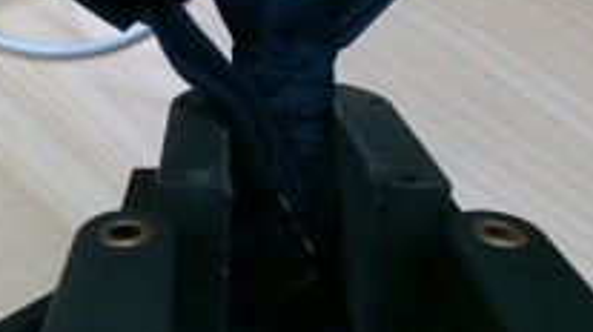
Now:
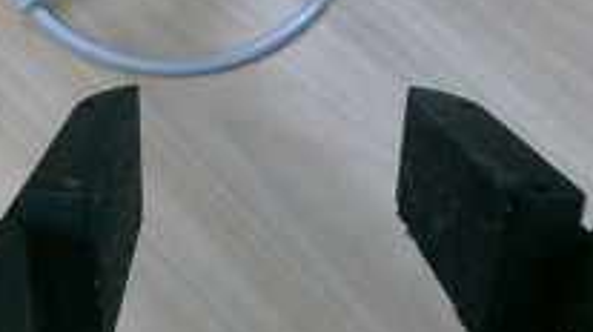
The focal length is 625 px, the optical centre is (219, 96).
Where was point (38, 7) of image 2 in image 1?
out of view
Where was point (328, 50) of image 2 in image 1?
hidden
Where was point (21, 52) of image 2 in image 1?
out of view
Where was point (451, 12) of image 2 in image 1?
hidden
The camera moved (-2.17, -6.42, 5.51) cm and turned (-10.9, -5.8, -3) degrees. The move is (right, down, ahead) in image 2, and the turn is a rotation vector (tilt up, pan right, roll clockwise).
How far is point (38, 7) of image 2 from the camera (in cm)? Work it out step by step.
Match in image 1: out of view, so can't triangulate
Estimated depth ≈ 21.7 cm
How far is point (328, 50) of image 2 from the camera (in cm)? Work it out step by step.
Match in image 1: hidden, so can't triangulate
Estimated depth ≈ 21.7 cm
